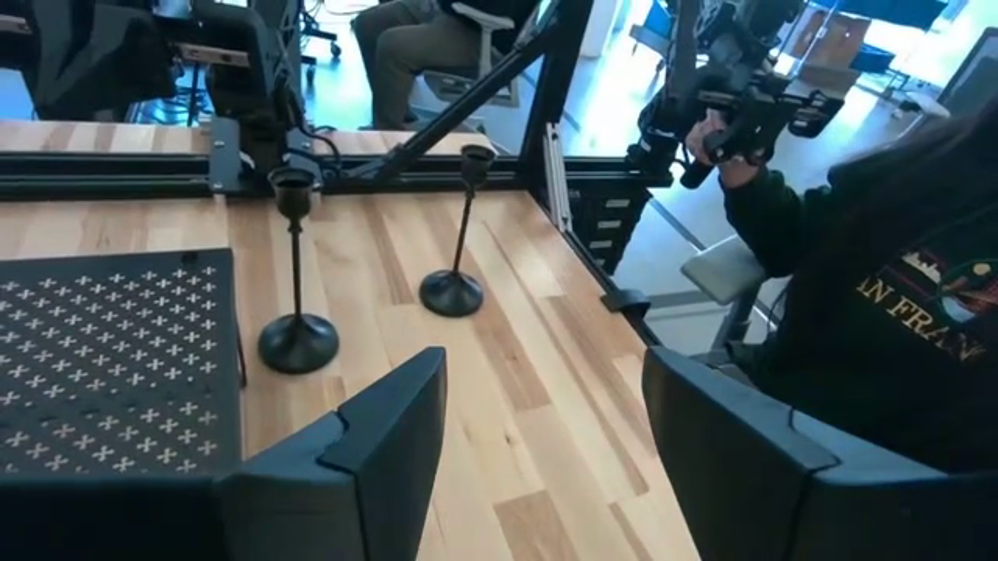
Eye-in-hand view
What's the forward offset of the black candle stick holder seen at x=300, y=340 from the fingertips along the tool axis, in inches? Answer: 12.4 in
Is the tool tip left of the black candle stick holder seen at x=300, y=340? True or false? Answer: False
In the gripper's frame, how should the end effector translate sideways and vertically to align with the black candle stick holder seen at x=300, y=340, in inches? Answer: Left 7.6 in, then down 5.8 in
